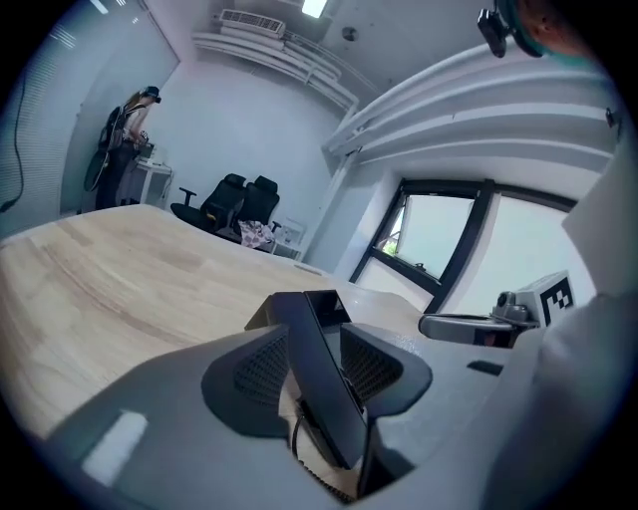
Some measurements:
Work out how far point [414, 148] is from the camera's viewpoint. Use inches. It's roughly 44.9 inches from the lens.
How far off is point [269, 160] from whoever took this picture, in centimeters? Point [269, 160] sits about 200.3 centimeters away.
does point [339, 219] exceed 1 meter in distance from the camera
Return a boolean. true
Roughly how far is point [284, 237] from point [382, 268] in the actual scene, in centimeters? roughly 132.0 centimeters
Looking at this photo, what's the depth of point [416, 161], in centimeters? It's about 108.5 centimeters away.
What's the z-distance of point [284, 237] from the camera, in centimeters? 206.1 centimeters from the camera.
